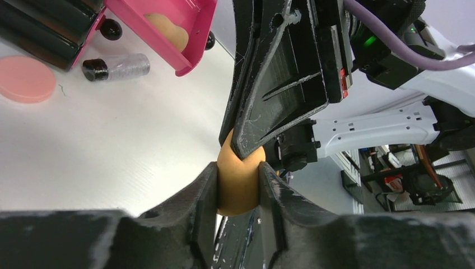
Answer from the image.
[INFO] distance from fingertips to the tan egg-shaped sponge near (238, 188): 0.027 meters
